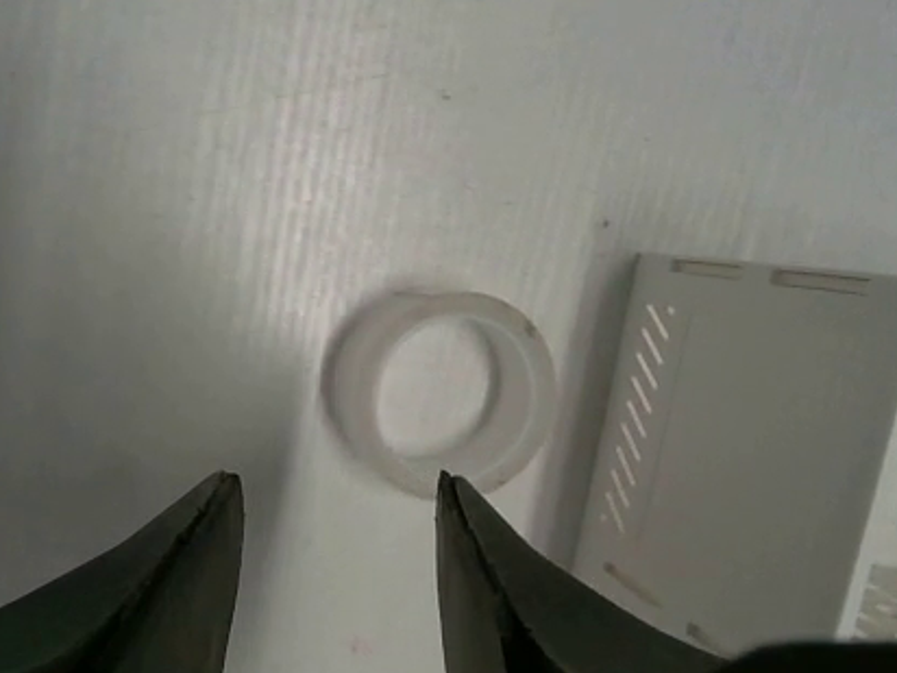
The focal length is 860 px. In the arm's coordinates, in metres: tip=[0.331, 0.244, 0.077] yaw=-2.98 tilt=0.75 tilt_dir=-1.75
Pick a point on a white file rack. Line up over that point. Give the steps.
White file rack: at (765, 451)
Where the gripper would land: (270, 418)
Offset right in the image ≈ 0.091 m
Offset up in the image ≈ 0.000 m
Image right, in the arm's axes = (cos(yaw), sin(yaw)) = (cos(-2.98), sin(-2.98)) = (-0.987, -0.161)
Image up, in the arm's axes = (-sin(yaw), cos(yaw)) = (0.161, -0.987)
Move = offset right · image right + offset up · image up = 0.091 · (-0.987, -0.161) + 0.000 · (0.161, -0.987) = (-0.090, -0.015) m
Goal = tip + move = (0.331, 0.244) + (-0.090, -0.015) = (0.241, 0.229) m
Length of the move = √((-0.090)² + (-0.015)²) = 0.091 m
Already lined up (within 0.02 m)? 0.091 ≥ 0.02, so no
